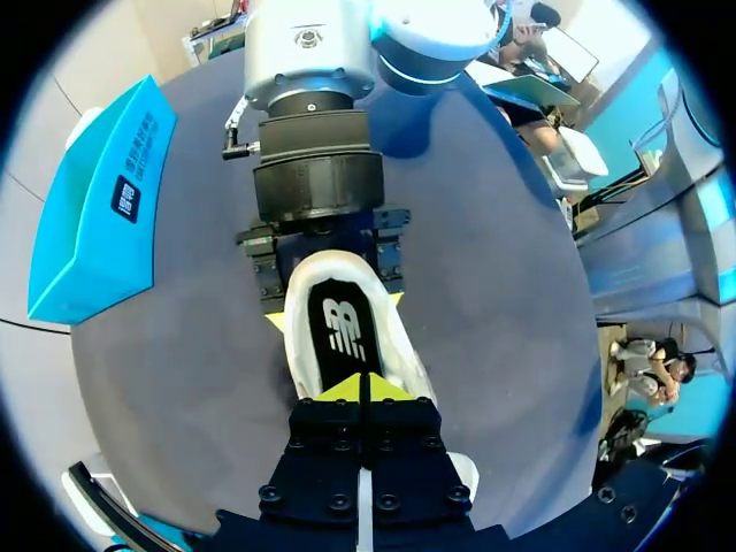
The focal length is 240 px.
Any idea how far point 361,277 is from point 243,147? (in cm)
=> About 12.8 cm.
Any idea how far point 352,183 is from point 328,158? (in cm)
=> About 1.6 cm.
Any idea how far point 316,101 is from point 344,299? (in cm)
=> About 15.8 cm.
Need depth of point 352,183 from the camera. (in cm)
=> About 10.0 cm.
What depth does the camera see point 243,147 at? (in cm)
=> About 14.0 cm.
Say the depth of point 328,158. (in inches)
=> About 3.7 in.
